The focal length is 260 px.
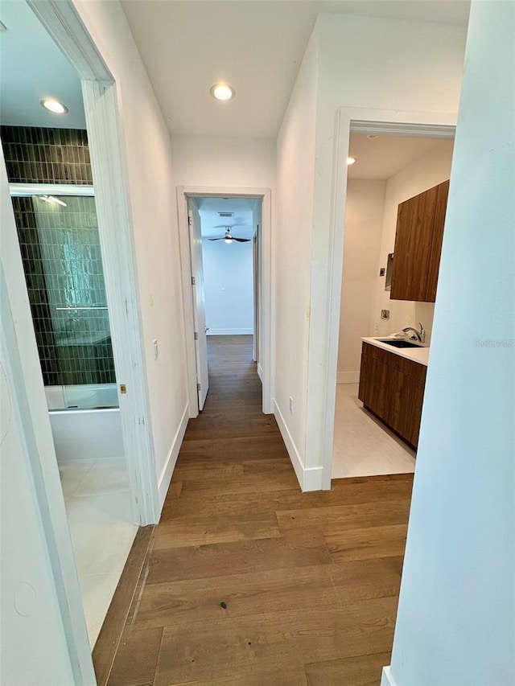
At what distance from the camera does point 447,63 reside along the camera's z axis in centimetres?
146

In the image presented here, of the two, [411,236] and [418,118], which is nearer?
[418,118]

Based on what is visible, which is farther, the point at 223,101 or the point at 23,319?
the point at 223,101

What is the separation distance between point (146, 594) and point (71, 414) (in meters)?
1.45

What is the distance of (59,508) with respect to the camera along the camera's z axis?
2.36 feet

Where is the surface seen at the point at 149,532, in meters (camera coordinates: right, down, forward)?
(-0.64, 1.12, 1.53)

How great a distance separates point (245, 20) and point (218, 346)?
5.37 meters

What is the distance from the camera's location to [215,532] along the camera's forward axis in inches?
60.2

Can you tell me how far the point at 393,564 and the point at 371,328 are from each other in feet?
9.94

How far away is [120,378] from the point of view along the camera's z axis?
4.60 feet

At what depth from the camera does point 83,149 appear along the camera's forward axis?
212 centimetres

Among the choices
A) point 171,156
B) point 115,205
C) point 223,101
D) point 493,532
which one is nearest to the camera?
point 493,532

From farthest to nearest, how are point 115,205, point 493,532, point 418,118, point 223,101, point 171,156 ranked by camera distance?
point 171,156
point 223,101
point 418,118
point 115,205
point 493,532

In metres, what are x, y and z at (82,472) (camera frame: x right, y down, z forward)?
(-1.36, 1.01, 2.03)

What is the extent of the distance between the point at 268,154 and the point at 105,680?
3.50m

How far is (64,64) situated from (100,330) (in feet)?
5.91

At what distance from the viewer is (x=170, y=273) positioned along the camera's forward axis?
2.21 m

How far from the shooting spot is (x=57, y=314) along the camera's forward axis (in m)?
2.38

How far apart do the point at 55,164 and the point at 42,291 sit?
3.46 feet

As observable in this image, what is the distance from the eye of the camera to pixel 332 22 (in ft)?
4.43

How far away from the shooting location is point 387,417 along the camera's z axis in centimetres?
254

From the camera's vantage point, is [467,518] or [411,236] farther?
[411,236]

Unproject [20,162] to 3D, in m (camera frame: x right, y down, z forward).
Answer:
(-1.89, -1.45, 2.08)
